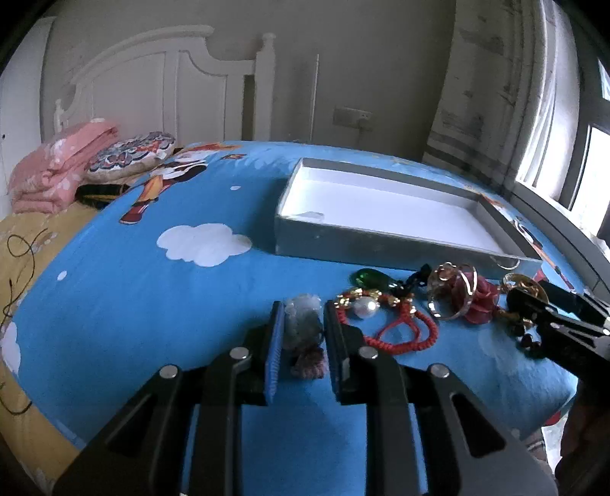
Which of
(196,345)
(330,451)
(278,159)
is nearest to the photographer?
(330,451)

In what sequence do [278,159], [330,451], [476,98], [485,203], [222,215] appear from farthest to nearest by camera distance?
[476,98]
[278,159]
[485,203]
[222,215]
[330,451]

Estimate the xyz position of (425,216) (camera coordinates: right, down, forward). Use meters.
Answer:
(0.151, -0.043, 0.263)

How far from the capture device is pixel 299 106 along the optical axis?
2.774 feet

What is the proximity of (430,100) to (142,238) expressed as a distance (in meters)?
1.141

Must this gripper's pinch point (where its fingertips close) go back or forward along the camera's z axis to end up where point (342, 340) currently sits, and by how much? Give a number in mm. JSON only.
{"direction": "back", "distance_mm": 46}

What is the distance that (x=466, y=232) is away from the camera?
9.68 inches

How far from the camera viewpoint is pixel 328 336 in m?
0.094

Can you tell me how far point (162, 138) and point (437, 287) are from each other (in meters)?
0.880

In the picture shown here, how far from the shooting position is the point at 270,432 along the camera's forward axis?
8.2 cm

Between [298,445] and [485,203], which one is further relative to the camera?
[485,203]

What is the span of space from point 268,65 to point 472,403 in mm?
1043

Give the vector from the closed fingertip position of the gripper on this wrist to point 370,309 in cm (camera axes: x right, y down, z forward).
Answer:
(4.0, 0.1, 0.6)

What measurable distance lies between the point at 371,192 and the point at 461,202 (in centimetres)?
15.7

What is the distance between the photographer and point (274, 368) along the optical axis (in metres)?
0.077

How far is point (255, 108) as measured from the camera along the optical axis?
2.690 ft

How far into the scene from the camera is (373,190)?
304 mm

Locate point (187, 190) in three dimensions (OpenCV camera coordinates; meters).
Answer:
(-0.152, -0.079, 0.273)

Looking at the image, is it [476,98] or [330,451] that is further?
[476,98]

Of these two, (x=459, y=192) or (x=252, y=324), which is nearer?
(x=252, y=324)

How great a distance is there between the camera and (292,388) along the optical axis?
0.102m

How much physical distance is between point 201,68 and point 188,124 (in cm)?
26.9

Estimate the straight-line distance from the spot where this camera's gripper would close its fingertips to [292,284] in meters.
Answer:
0.033

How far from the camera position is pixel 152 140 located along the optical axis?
615 mm

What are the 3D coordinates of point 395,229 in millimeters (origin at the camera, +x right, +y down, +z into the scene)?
(94, -22, 229)

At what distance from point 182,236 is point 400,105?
1.026 metres

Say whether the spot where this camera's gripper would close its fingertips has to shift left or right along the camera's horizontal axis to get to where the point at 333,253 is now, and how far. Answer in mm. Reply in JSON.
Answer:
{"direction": "right", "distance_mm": 22}
